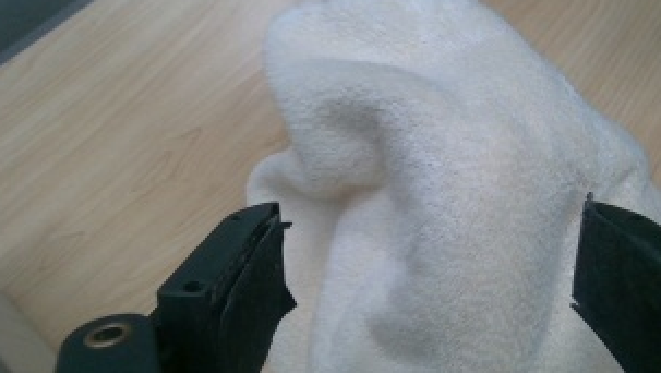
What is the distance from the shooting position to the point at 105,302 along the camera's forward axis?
0.28 metres

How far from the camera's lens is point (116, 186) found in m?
0.33

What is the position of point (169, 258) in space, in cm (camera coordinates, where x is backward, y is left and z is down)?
(-29.1, 9.5, 4.3)

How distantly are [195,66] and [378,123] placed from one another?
22.9cm

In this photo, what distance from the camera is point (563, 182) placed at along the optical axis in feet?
0.56

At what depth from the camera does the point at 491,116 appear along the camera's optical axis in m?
0.17

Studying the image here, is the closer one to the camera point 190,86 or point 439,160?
point 439,160

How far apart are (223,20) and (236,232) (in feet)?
1.12

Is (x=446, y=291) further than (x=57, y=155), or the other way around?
(x=57, y=155)

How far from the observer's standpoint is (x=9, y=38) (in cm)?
144.9

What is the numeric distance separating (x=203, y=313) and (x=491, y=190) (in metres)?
0.12

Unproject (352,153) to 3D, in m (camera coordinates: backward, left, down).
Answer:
(-0.198, -0.010, -0.013)

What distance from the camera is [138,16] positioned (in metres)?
0.41

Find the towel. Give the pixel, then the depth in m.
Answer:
(433, 230), 0.169 m

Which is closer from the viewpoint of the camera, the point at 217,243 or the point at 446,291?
the point at 217,243

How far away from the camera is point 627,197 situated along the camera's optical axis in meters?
0.19

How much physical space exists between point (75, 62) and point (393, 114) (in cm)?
31.6

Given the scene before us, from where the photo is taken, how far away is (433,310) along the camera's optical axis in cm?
16.7
